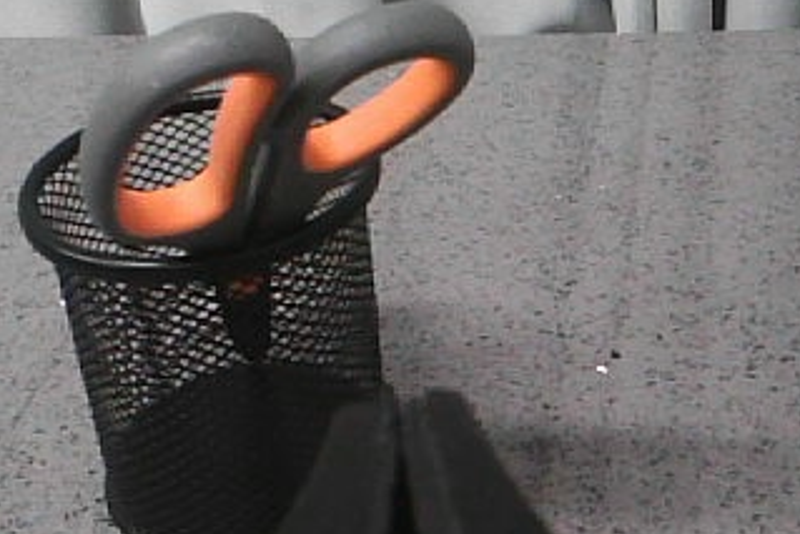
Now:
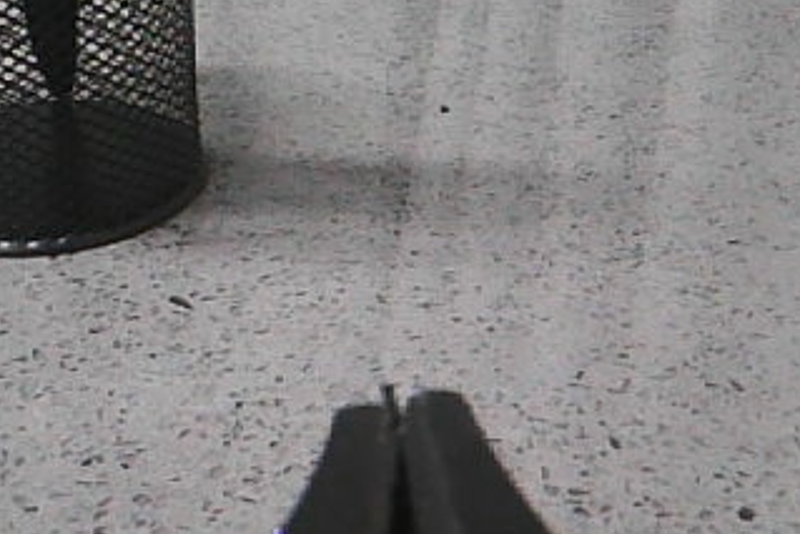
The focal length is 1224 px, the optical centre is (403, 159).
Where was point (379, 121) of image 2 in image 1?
[553, 374]
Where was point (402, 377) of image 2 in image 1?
out of view
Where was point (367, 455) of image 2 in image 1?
on the gripper
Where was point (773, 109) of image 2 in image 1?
out of view
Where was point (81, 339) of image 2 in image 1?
out of view
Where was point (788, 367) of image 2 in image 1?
out of view
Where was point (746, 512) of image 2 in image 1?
out of view
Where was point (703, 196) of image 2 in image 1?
out of view
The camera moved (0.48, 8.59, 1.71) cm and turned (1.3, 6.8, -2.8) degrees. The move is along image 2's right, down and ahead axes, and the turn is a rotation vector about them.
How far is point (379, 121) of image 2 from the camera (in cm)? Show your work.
Match in image 1: (553, 374)
Lens distortion: small
Corrected for the turn = (553, 374) rotated by (-1.3, -6.8, 2.8) degrees = (396, 405)
Parallax in y = 405 - 121 = 284 px
Pixels from centre = 405 - 159 = 246 px
Depth = (focal length * move down - pixels from centre * move ahead) / parallax = (1224 * 8.59 - 246 * 1.71) / 284 = (10514.16 - 420.66) / 284 = 10093.5 / 284 = 35.5 cm
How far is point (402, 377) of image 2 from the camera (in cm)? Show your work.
Match in image 1: out of view, so can't triangulate
Estimated depth ~ 25.1 cm
